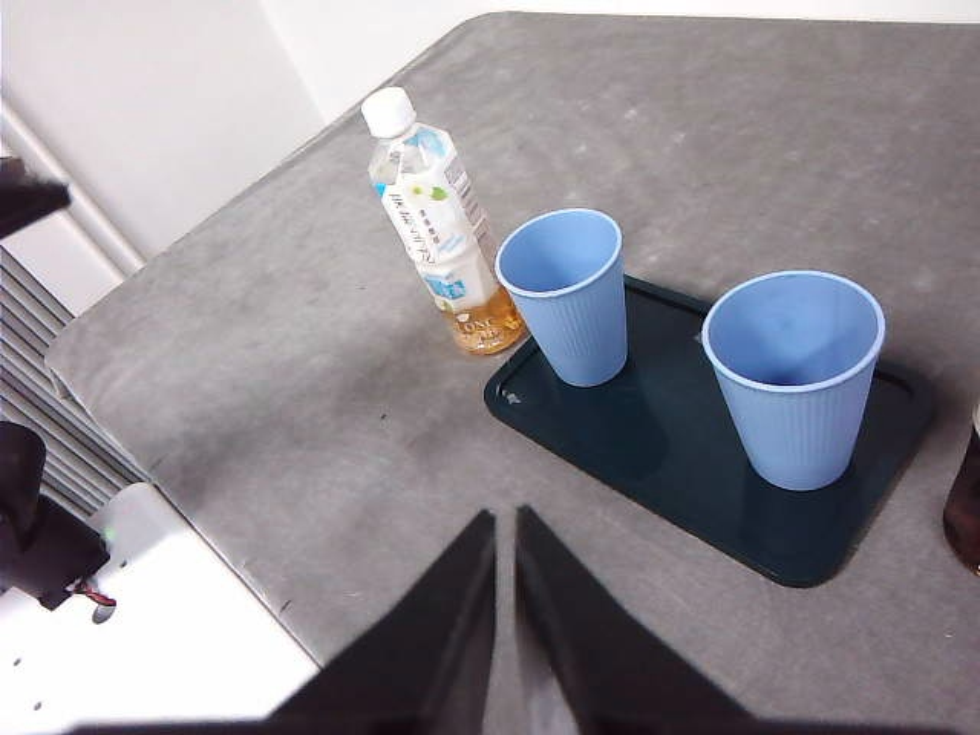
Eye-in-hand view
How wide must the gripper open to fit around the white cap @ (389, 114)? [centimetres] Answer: 2.9 centimetres
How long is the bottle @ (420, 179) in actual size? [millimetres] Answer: 211 millimetres
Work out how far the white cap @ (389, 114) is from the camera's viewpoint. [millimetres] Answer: 425 millimetres
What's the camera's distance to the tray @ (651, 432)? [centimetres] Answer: 45.4 centimetres
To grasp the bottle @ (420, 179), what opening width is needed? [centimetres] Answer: 5.9 centimetres
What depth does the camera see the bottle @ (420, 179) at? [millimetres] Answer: 439 millimetres
